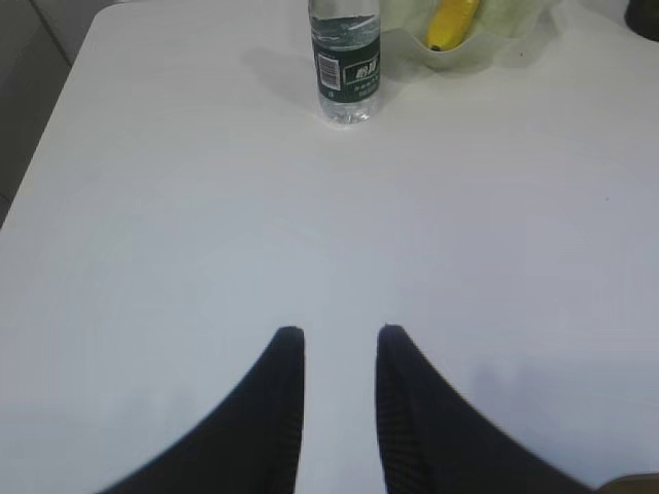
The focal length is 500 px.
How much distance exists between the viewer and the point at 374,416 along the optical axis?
319 millimetres

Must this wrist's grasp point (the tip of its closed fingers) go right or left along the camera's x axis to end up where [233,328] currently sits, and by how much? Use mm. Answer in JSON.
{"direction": "left", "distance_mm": 72}

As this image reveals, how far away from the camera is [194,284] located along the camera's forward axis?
0.387 metres

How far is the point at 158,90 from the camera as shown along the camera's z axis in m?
0.535

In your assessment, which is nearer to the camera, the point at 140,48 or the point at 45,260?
the point at 45,260

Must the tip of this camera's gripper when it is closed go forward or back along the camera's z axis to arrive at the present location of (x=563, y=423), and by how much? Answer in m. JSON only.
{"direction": "forward", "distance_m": 0.188}

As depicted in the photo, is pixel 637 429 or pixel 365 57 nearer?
pixel 637 429

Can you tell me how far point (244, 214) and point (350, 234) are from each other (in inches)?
3.63

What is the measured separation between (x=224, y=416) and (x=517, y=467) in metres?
0.043

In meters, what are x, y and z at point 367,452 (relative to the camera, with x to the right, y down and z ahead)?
(0.022, 0.134, 0.307)

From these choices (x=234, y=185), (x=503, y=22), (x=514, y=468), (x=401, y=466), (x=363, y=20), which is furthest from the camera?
(x=503, y=22)

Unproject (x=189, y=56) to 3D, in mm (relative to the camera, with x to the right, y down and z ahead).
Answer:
(-157, -194, 568)

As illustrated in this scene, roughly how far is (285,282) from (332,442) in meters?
0.119

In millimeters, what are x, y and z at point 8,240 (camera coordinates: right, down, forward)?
(-269, 9, 427)

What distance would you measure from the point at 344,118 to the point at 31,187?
0.958 feet

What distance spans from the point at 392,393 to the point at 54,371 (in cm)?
33.5

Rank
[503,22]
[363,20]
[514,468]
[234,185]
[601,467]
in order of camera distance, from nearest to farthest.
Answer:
[514,468] < [601,467] < [363,20] < [234,185] < [503,22]

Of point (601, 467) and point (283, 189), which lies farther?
point (283, 189)

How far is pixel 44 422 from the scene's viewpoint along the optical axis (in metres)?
0.333

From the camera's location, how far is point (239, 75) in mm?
541

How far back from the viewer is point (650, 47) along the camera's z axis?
1.695 feet

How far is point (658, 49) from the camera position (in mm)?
513

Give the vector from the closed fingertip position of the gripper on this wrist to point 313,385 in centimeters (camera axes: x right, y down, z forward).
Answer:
(-1.4, 6.7, 21.3)

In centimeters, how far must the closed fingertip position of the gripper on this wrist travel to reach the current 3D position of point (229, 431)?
4.8

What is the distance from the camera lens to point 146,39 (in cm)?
59.4

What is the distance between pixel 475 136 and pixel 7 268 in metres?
0.410

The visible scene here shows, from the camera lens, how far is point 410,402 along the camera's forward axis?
0.278 ft
